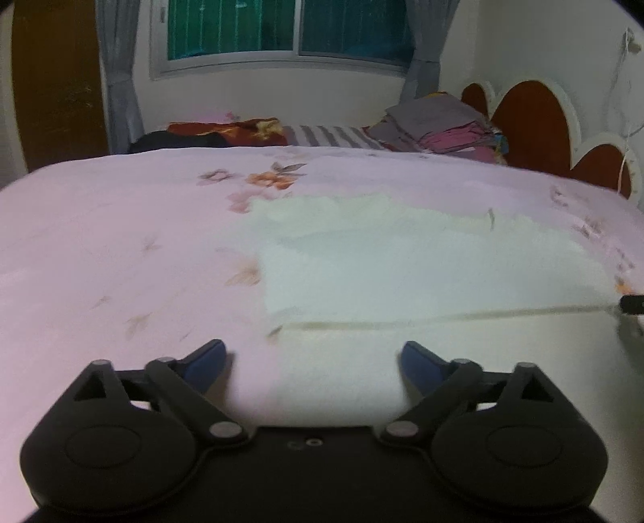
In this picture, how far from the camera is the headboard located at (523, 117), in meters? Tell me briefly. The camera is separated from the headboard located at (523, 117) by 1.121 m.
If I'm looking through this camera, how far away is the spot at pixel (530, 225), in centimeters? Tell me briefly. The depth of the spot at pixel (530, 225) is 31.9 cm.
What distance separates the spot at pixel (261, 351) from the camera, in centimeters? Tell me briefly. From the viewpoint of this photo, the spot at pixel (261, 351) is 16.0 cm away.
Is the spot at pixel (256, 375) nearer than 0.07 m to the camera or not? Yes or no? No.
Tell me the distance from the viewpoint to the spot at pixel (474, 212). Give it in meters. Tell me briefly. The spot at pixel (474, 212) appears at a camera distance of 0.320 m.
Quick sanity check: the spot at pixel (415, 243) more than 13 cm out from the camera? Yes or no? Yes.
